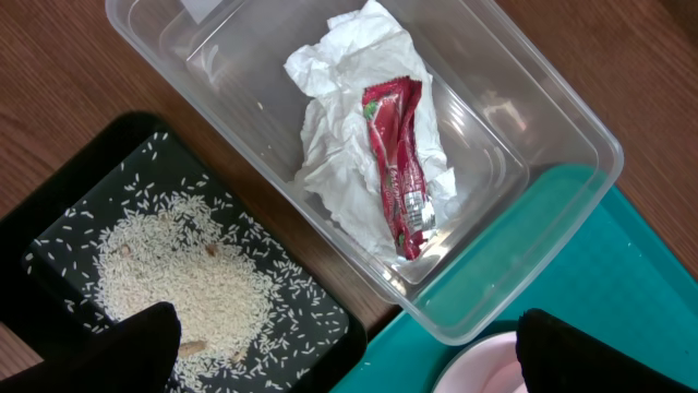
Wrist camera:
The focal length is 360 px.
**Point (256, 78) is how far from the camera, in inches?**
It's 12.3 inches away.

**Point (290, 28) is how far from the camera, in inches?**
It's 12.5 inches away.

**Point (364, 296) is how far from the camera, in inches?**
It's 13.0 inches away.

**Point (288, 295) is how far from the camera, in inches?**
It's 12.5 inches away.

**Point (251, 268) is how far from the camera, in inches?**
It's 12.4 inches away.

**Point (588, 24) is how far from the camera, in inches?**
It's 14.1 inches away.

